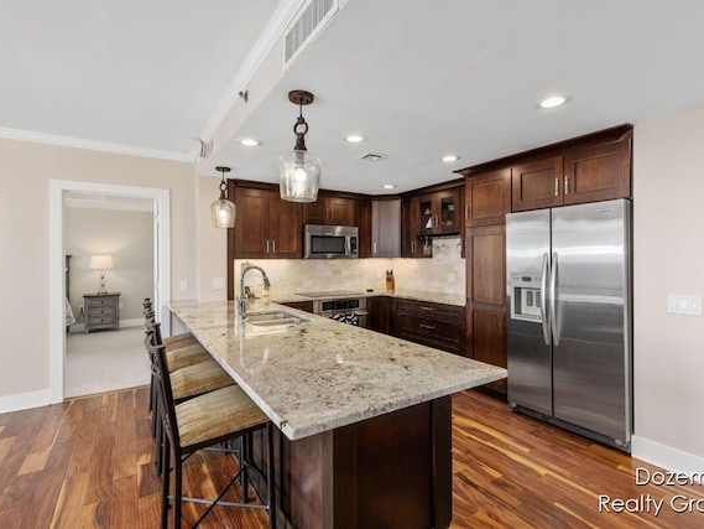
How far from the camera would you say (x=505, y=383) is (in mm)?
3341

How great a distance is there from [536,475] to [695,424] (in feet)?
3.24

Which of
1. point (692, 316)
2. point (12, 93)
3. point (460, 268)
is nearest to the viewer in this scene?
point (692, 316)

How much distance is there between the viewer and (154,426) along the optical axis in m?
2.62

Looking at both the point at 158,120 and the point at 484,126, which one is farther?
the point at 158,120

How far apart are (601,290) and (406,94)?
73.9 inches

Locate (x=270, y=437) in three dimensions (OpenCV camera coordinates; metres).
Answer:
(-0.35, 0.76, 1.64)

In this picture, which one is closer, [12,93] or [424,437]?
[424,437]

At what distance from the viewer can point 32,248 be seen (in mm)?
3430

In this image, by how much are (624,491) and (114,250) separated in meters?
8.28

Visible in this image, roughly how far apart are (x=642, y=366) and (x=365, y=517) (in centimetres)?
215

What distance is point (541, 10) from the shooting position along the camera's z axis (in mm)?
1312

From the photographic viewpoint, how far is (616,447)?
2.53m

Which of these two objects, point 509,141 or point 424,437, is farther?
point 509,141

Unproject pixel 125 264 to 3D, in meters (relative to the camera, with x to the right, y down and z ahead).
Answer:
(-4.45, 0.00, 7.47)

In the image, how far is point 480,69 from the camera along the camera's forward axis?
1.73 m

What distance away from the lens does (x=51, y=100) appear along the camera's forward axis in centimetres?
271

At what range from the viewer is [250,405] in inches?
67.0

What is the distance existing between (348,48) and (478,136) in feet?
4.88

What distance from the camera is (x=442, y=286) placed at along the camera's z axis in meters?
4.79

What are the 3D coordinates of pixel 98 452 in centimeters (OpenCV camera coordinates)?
(-173, 129, 259)

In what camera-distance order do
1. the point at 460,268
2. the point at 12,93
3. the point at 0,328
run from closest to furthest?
1. the point at 12,93
2. the point at 0,328
3. the point at 460,268

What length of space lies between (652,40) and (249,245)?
3.69 m
